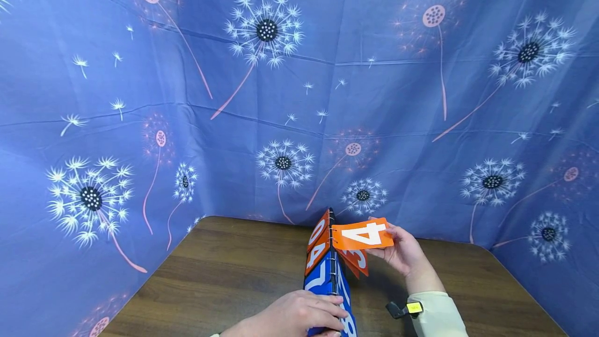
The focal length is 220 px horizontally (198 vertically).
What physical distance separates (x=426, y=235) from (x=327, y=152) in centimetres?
50.0

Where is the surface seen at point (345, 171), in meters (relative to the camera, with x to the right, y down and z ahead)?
(0.154, 0.008, 0.649)

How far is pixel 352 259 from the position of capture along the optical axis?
54.3 centimetres

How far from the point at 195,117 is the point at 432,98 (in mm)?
645

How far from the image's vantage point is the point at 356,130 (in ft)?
1.921

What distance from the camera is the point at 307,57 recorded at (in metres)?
0.532

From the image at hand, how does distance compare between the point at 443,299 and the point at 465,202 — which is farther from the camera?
the point at 465,202

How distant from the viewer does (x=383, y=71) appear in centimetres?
52.0

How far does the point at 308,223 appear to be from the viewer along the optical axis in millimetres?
776

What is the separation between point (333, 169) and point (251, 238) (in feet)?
1.250

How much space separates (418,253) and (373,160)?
0.286m

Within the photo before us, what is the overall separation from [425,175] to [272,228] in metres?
0.553

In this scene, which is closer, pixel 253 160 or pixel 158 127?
pixel 158 127

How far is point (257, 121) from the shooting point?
2.033 ft

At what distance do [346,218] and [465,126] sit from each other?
1.479ft

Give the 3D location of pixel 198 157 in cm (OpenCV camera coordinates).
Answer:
(-30.9, -4.1, 70.6)

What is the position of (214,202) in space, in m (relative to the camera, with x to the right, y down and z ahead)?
(-0.297, 0.140, 0.807)

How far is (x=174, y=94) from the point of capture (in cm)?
59.7

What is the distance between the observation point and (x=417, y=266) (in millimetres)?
451

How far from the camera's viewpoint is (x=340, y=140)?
0.605 metres

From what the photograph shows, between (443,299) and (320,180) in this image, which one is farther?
(320,180)

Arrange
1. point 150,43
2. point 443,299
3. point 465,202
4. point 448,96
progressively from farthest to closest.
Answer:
point 465,202 > point 448,96 > point 150,43 > point 443,299

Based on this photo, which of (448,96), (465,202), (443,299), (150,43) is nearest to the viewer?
(443,299)
